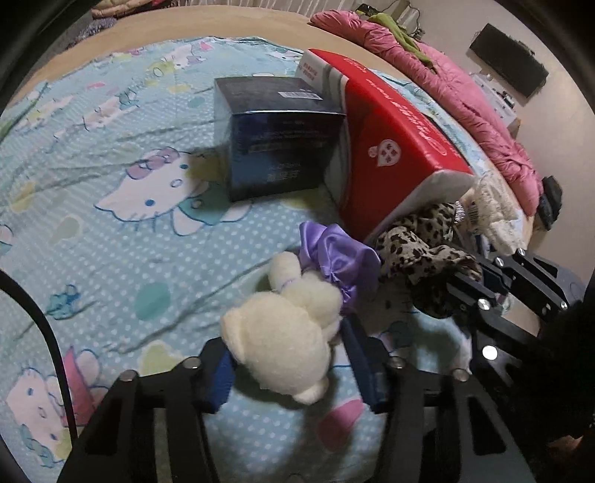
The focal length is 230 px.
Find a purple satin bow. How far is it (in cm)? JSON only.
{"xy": [334, 257], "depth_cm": 11.1}
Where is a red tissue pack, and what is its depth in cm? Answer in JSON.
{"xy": [394, 141], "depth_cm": 10.8}
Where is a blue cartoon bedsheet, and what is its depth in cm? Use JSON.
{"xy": [111, 223], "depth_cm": 11.2}
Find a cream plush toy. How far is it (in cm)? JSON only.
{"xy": [282, 330], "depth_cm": 8.8}
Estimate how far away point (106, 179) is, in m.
0.12
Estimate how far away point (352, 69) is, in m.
0.14
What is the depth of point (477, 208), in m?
0.15
